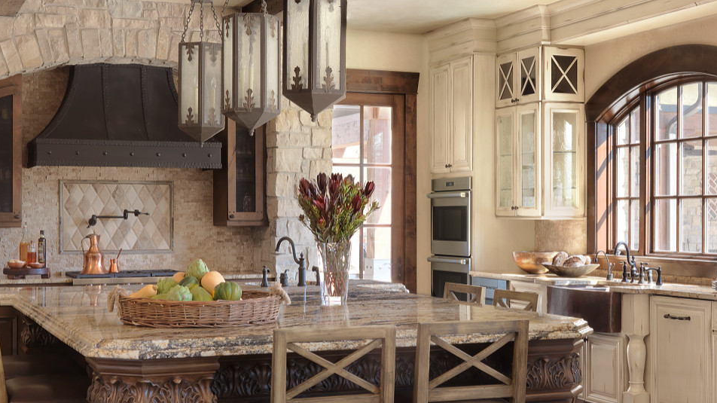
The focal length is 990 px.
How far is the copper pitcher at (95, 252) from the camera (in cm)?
737.1
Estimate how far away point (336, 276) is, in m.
4.38
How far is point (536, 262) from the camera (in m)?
7.42
